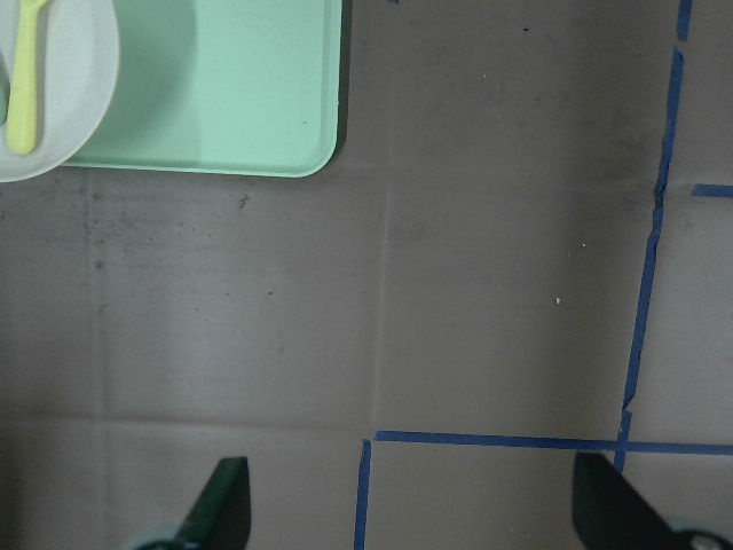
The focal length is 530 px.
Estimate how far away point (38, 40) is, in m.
0.420
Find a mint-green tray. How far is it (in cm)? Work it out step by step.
Location: (227, 86)
Edges: (118, 80), (338, 89)
Apparent span = √((338 - 118)² + (89 - 80)²) = 220 px
Physical span ≈ 17.8 cm
Depth = focal length × physical span / apparent span = 530 × 17.8 / 220 = 42.9 cm
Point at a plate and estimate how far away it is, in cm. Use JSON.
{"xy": [77, 29], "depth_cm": 42.2}
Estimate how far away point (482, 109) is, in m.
0.437
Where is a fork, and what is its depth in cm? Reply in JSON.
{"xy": [21, 134], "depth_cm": 42.3}
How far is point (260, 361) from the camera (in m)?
0.475
